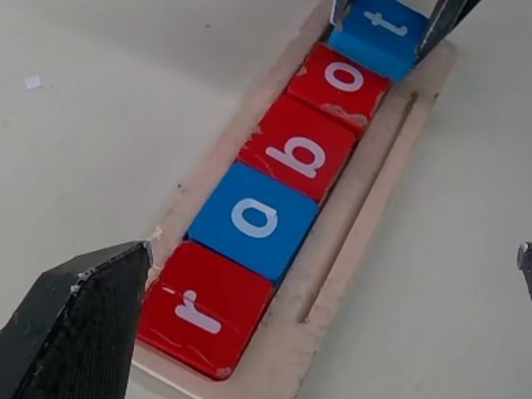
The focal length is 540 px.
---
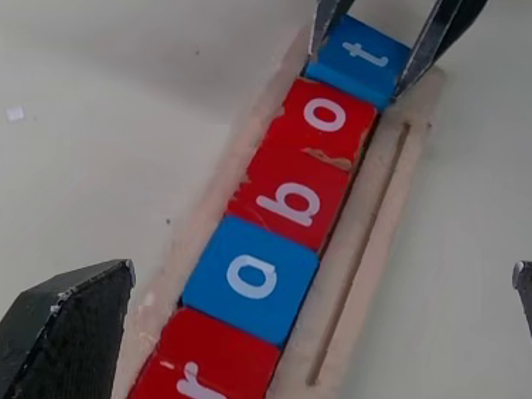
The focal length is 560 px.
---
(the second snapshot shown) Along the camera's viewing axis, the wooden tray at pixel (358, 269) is 171 mm out.
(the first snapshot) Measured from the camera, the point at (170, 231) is 166 mm away.
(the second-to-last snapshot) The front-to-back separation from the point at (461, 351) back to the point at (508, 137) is 44 mm.
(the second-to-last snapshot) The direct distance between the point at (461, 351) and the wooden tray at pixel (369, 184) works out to 62 mm.
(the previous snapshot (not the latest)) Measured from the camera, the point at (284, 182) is 174 mm away.
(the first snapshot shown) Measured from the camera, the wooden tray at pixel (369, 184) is 185 mm away.
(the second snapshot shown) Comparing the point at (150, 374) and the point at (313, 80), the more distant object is the point at (313, 80).
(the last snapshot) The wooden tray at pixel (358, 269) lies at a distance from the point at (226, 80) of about 87 mm.
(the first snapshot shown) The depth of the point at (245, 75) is 206 mm.
